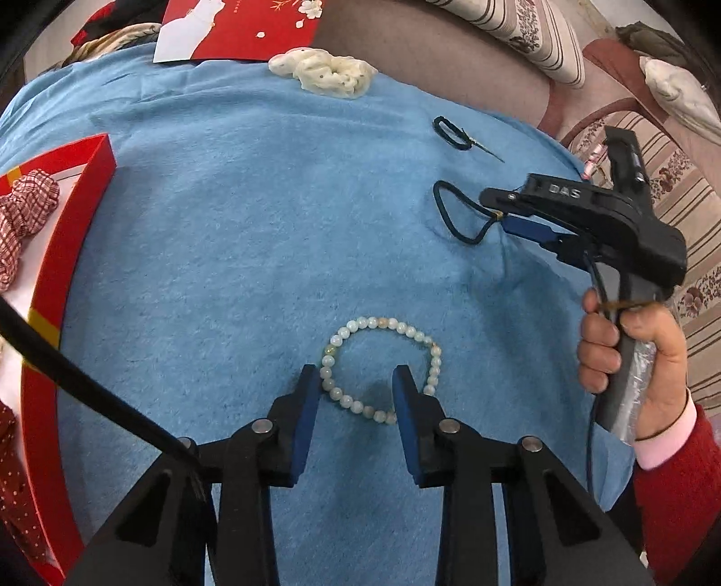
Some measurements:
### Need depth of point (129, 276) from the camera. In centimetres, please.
10.6 cm

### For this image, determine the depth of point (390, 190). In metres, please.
0.190 m

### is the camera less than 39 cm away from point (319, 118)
yes

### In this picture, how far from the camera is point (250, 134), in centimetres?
16.9 cm

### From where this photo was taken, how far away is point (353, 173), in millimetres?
187 mm

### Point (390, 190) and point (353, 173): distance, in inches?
1.2 in

